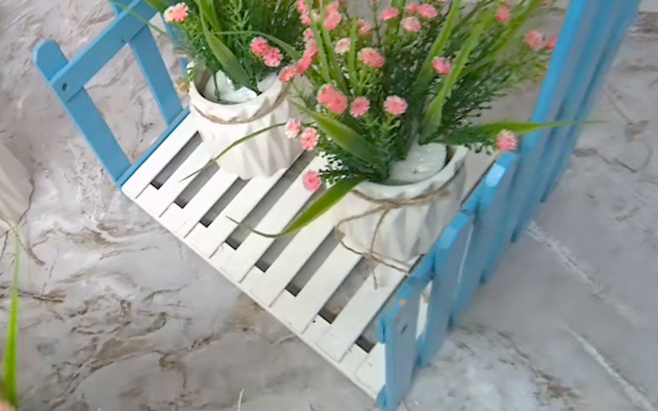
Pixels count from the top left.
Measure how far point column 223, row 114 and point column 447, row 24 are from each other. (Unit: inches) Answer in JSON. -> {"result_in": 6.3}
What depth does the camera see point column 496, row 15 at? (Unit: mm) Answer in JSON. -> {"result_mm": 320}
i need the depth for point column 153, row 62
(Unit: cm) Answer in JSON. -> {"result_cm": 44.3}
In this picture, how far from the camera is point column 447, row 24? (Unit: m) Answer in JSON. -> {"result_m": 0.314}
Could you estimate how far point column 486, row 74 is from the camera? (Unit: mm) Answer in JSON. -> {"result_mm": 332}
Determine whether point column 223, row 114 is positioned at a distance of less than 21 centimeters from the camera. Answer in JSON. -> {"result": false}
